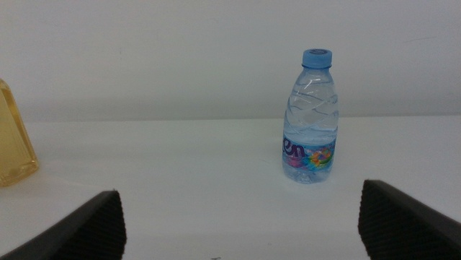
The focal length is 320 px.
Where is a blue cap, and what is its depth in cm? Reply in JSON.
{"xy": [315, 56], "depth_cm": 35.6}
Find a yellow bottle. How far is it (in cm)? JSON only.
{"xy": [18, 158], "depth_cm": 45.4}
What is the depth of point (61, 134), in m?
0.57
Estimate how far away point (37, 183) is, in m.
0.45
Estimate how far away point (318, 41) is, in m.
0.59
